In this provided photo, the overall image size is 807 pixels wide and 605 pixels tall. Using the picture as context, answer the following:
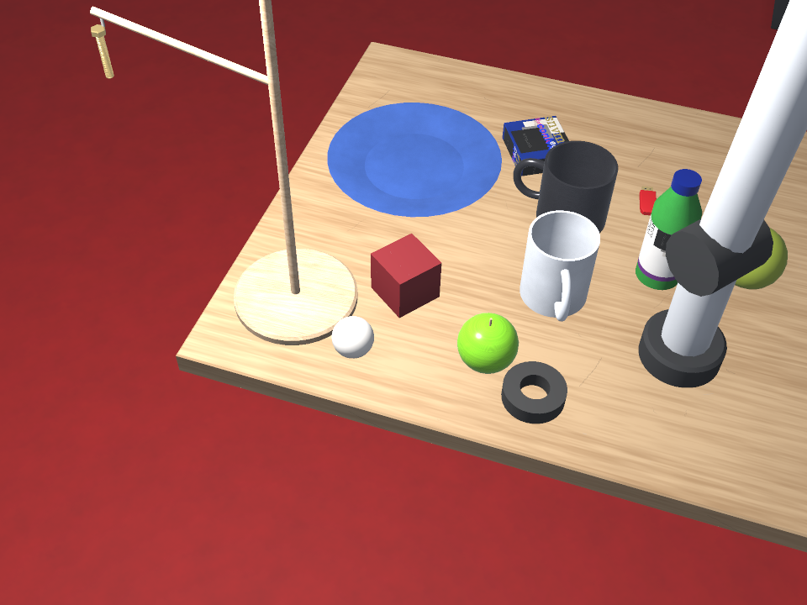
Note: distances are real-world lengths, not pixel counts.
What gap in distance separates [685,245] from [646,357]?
167mm

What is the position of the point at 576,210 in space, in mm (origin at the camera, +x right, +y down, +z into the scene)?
(206, -110, 1150)

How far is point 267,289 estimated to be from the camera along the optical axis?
1.111 meters

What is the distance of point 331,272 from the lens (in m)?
1.130

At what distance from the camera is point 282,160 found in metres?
0.956

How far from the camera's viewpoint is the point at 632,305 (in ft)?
3.679

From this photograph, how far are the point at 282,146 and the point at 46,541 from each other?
1.114 meters

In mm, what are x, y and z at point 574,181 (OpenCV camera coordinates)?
(217, -154, 1226)

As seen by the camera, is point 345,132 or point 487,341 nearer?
point 487,341

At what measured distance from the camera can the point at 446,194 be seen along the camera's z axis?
1232 mm

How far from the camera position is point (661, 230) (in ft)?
3.526

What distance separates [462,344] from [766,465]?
0.331 m

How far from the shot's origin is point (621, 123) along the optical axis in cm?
134.1

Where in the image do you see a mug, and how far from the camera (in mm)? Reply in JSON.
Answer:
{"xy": [557, 275], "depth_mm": 1055}

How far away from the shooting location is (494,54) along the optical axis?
2.742 metres

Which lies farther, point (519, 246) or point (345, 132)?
point (345, 132)

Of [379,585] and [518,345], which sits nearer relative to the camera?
[518,345]

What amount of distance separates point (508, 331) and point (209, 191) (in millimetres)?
1482

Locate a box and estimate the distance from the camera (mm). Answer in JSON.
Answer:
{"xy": [532, 139], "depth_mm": 1273}
